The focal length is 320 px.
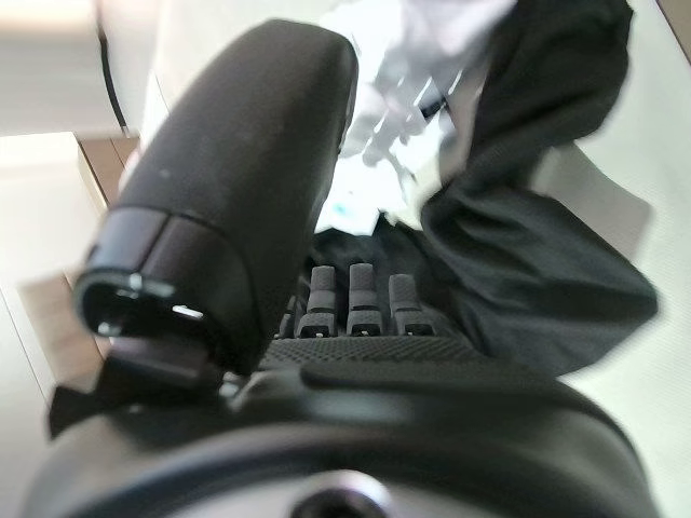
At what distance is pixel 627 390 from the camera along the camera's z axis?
0.983 ft

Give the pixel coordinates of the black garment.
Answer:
[518, 248]
